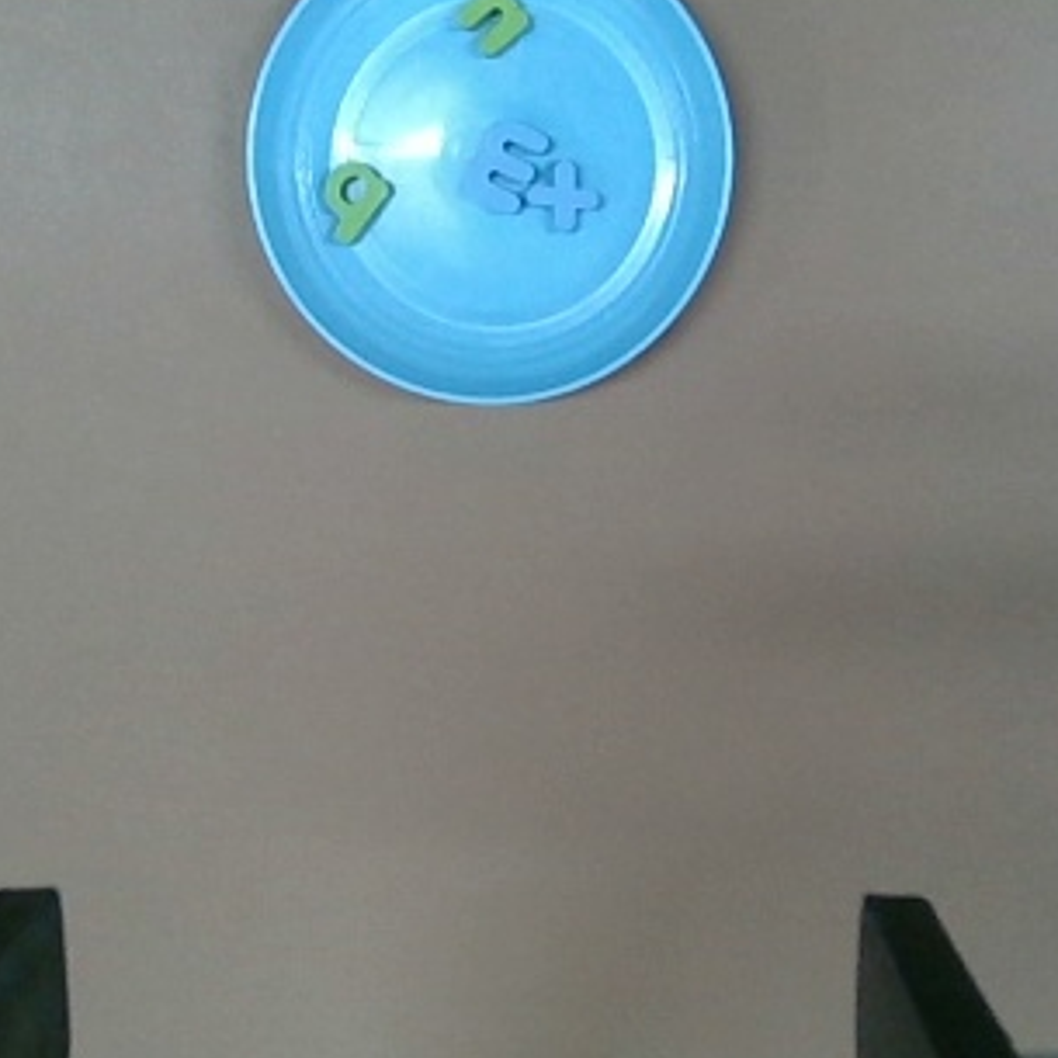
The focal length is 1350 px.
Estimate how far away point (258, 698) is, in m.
0.61
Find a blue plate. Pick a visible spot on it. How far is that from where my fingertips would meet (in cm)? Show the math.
Where the fingertips would meet: at (461, 970), depth ≈ 16.4 cm
Blue plate: at (490, 137), depth ≈ 56.5 cm
Ahead = object depth - fingertip depth = 56.5 - 16.4 = 40.1 cm
Right of the fingertips ≈ -1.3 cm
Down from the fingertips ≈ -19.9 cm
Straight-line distance = √(ahead² + right² + down²) = √(40.1² + (-1.3)² + (-19.9)²) = 44.8 cm
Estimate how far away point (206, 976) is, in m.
0.64
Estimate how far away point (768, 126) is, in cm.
57.1
